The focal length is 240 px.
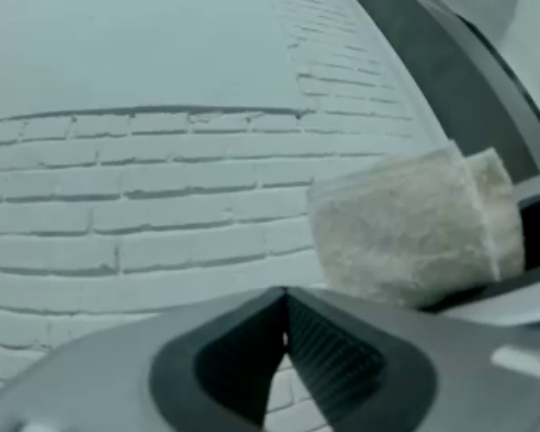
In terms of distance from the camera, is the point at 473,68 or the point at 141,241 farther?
the point at 473,68

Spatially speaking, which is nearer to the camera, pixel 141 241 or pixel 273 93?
pixel 141 241

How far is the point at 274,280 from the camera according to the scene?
38.6 centimetres

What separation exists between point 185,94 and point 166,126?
8.3 centimetres

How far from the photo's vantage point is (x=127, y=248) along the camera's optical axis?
1.084ft

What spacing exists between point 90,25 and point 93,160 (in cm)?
41.0

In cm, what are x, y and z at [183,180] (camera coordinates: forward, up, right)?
(37.9, 5.6, -14.4)

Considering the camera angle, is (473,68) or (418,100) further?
(418,100)

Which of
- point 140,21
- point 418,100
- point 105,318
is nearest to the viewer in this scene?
point 105,318

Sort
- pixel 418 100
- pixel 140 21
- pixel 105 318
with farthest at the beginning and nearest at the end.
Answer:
pixel 418 100 > pixel 140 21 > pixel 105 318

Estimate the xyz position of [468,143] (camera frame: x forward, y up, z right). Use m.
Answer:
(0.537, 0.188, 0.575)

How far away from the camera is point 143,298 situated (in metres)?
0.322

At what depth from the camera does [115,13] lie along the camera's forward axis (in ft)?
1.359

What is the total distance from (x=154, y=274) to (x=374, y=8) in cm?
115.4

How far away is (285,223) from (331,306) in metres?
0.316

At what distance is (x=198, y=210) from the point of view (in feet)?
1.230

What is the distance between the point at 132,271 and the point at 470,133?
0.858 metres

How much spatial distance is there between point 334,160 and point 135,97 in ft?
1.376

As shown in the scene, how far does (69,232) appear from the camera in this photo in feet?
0.995

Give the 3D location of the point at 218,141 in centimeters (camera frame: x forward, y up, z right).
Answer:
(41.2, 13.5, -9.6)

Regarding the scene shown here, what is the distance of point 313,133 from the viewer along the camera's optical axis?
1.555 feet

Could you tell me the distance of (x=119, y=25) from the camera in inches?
16.06

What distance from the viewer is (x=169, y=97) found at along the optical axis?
40.0cm
